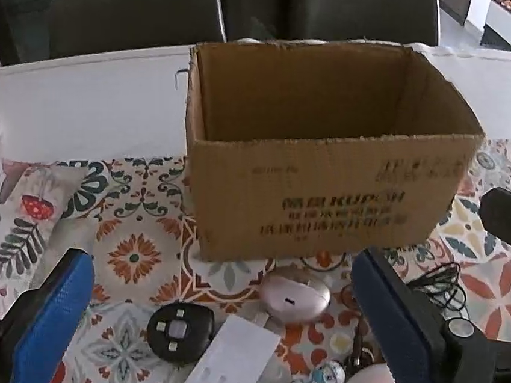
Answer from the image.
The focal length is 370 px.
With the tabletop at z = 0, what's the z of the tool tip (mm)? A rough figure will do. 199
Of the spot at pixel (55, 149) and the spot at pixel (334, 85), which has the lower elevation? spot at pixel (55, 149)
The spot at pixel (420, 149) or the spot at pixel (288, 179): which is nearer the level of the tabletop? spot at pixel (288, 179)
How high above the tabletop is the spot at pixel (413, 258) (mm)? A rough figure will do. 0
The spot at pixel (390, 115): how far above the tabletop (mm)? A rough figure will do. 66
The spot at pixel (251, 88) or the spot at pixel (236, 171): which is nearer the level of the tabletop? spot at pixel (251, 88)
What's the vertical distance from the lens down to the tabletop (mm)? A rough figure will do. 315
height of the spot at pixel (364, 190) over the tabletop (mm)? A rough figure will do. 105
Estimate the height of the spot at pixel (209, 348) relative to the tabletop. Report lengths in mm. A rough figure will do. 17
